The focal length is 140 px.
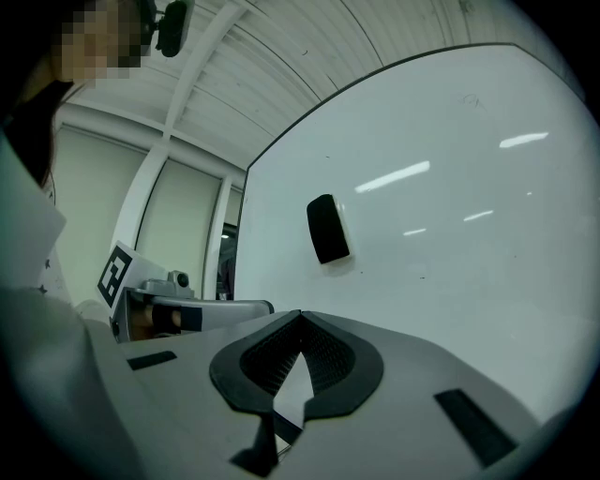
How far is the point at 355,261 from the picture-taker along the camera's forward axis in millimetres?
200

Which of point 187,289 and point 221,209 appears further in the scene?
point 221,209

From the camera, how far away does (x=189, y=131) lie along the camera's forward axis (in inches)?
43.72

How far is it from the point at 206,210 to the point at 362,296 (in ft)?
5.921

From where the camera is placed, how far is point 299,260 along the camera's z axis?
0.275 m

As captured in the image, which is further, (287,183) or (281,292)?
(287,183)

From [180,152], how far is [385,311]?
6.703 feet

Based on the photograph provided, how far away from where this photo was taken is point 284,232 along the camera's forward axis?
0.324m

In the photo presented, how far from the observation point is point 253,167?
1.822 ft

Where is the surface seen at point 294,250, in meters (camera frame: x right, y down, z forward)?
(-0.013, 0.024, 0.290)

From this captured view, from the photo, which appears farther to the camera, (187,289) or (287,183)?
(287,183)

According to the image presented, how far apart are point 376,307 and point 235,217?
5.946 ft

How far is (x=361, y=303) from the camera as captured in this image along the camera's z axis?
0.590 feet

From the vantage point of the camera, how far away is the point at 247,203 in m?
0.502

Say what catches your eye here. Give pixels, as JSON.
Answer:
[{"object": "eraser", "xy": [327, 230]}]

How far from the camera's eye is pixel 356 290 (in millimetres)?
189

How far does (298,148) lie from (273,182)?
0.125 meters

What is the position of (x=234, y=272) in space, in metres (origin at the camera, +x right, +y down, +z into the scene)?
(-0.238, 0.120, 0.475)
